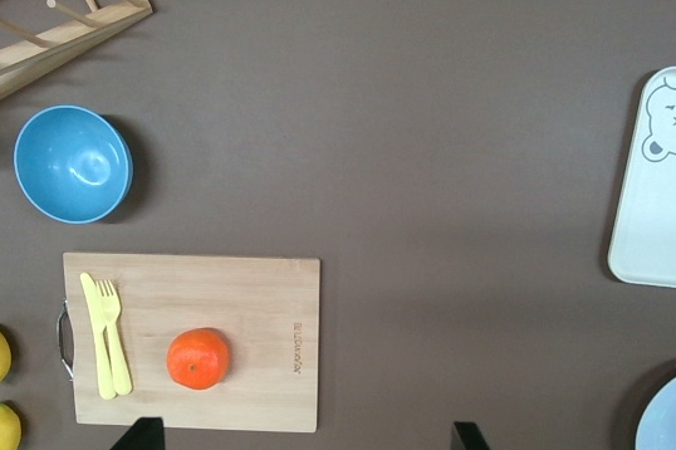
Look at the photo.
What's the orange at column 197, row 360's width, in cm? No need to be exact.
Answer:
8 cm
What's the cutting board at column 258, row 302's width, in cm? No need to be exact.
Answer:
32 cm
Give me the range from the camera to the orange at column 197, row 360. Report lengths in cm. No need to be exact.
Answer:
59 cm
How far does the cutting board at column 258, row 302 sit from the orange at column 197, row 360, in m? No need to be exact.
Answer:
0.10 m
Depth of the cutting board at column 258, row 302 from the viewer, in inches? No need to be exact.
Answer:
25 in
